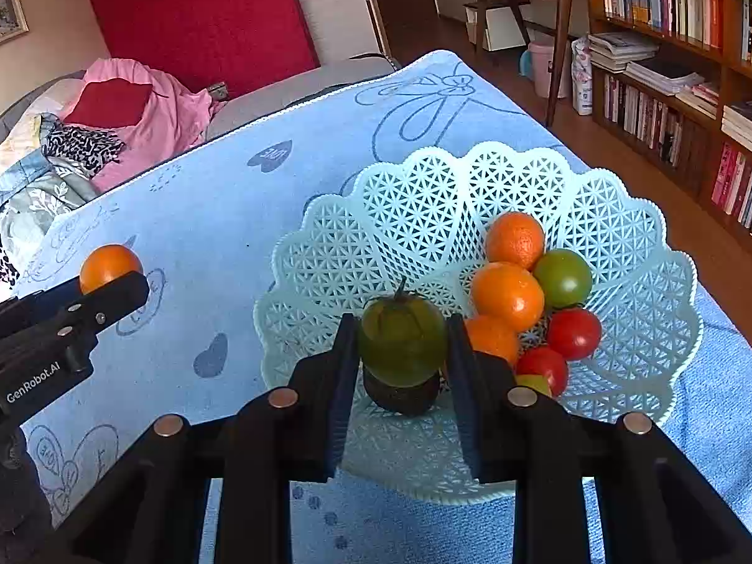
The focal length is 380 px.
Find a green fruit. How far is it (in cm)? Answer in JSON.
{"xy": [401, 337], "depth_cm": 10.7}
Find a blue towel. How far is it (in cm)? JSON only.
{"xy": [380, 559], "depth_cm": 12.7}
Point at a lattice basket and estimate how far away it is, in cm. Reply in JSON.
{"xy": [415, 219], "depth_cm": 25.8}
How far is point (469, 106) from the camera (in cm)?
41.5
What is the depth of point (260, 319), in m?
0.168
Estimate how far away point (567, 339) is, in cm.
16.7
